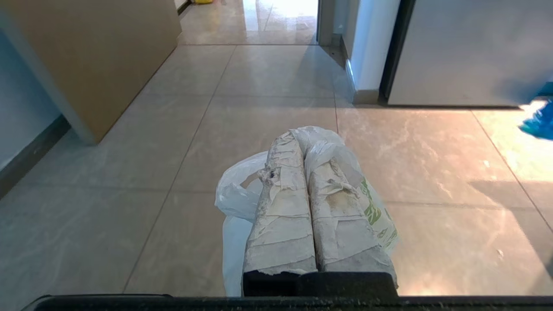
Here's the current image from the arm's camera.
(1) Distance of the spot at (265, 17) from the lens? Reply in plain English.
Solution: Roughly 223 cm from the viewpoint.
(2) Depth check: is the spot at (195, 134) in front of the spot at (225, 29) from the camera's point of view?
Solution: Yes.
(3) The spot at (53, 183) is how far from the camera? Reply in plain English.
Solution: I'd estimate 104 cm.
